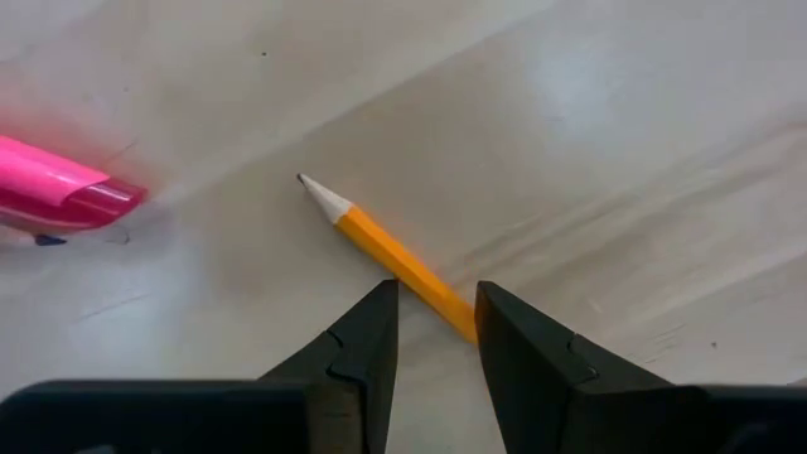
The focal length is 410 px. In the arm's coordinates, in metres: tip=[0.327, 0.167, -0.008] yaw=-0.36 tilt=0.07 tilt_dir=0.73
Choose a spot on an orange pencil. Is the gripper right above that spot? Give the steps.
Orange pencil: pixel (394, 255)
Where the gripper would land: (443, 299)
Gap right in the image ≈ -0.013 m
Gap up in the image ≈ 0.013 m
Image right, in the arm's axes = (cos(yaw), sin(yaw)) = (cos(-0.36), sin(-0.36)) = (0.936, -0.352)
Image up, in the arm's axes = (-sin(yaw), cos(yaw)) = (0.352, 0.936)
Move = gap right × image right + gap up × image up = -0.013 × (0.936, -0.352) + 0.013 × (0.352, 0.936) = (-0.008, 0.017) m
Target = tip + move = (0.327, 0.167) + (-0.008, 0.017) = (0.319, 0.184) m
Length of the move = √((-0.008)² + 0.017²) = 0.019 m
Lined up (within 0.02 m)? 0.019 < 0.02, so yes
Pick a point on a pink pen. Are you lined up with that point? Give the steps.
Pink pen: pixel (53, 189)
Where the gripper would land: (443, 299)
Gap right in the image ≈ -0.089 m
Gap up in the image ≈ 0.033 m
Image right, in the arm's axes = (cos(yaw), sin(yaw)) = (cos(-0.36), sin(-0.36)) = (0.936, -0.352)
Image up, in the arm's axes = (-sin(yaw), cos(yaw)) = (0.352, 0.936)
Move = gap right × image right + gap up × image up = -0.089 × (0.936, -0.352) + 0.033 × (0.352, 0.936) = (-0.072, 0.062) m
Target = tip + move = (0.327, 0.167) + (-0.072, 0.062) = (0.255, 0.229) m
Length of the move = √((-0.072)² + 0.062²) = 0.095 m
Lined up (within 0.02 m)? 0.095 ≥ 0.02, so no
